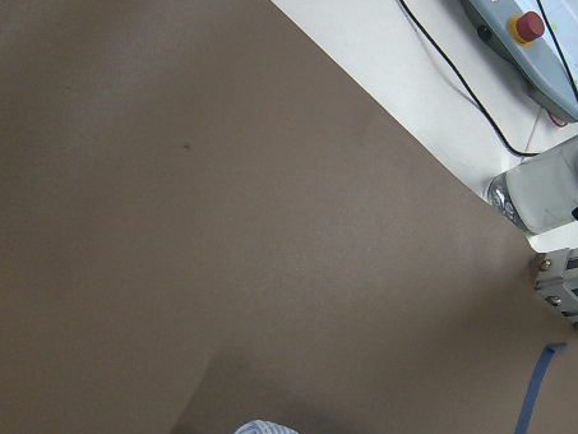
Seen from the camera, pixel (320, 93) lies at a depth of 14.4 inches.
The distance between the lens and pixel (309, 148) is 13.8 inches.
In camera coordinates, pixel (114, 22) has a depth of 12.2 inches.
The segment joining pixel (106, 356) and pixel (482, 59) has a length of 20.3 inches.
